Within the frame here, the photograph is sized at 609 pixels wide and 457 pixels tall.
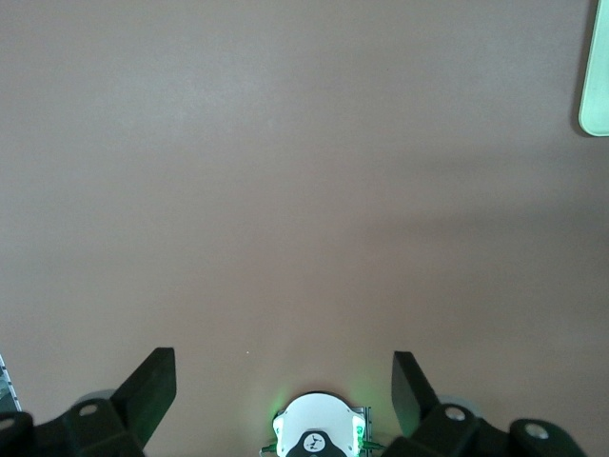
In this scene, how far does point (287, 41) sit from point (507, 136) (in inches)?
14.70

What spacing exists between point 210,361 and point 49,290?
0.338 m

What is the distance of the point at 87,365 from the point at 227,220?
44.3cm

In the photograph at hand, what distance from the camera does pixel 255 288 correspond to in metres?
0.679

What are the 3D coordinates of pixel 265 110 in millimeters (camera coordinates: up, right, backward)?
(194, -68, -588)

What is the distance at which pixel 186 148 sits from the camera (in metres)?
0.612

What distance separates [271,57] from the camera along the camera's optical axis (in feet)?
1.853

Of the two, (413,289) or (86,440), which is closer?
(86,440)

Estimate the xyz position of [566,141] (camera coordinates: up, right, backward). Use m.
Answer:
(0.144, 0.408, -0.575)

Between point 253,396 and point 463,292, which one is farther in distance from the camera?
point 253,396

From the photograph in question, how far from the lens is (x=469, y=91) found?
563mm

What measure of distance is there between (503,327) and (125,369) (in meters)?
0.746

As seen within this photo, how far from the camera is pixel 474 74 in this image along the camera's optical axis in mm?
556

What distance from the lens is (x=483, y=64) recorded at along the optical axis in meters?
0.551

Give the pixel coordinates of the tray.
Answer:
(597, 86)

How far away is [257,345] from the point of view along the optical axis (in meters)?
0.714

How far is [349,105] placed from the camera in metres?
0.578
